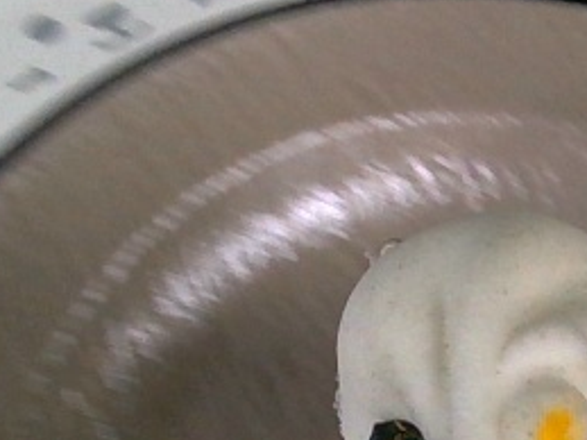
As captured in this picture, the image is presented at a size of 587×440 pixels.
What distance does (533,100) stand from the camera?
0.642 ft

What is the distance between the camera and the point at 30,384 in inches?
6.77

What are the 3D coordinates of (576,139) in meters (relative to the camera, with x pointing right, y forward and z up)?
(0.062, 0.193, 0.018)

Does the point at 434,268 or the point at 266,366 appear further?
the point at 266,366

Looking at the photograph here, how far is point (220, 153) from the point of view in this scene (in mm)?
196

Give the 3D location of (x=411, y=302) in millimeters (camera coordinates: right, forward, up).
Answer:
(12, 92, -8)

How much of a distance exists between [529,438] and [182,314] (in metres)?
0.119

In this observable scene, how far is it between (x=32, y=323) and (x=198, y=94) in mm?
58

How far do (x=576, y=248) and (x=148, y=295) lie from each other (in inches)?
4.47

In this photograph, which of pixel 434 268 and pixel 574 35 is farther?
pixel 574 35

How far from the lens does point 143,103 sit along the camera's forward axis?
193mm

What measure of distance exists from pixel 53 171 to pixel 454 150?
0.274 ft

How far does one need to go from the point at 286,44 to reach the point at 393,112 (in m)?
0.027

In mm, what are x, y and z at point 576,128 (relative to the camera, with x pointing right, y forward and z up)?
(62, 193, 20)

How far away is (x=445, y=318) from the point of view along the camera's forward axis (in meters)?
0.087

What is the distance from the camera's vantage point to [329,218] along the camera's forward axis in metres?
0.197

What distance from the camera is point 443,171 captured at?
0.649 ft

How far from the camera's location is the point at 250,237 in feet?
0.640

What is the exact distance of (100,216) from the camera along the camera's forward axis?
0.611 feet

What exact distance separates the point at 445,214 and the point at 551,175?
2.5 centimetres
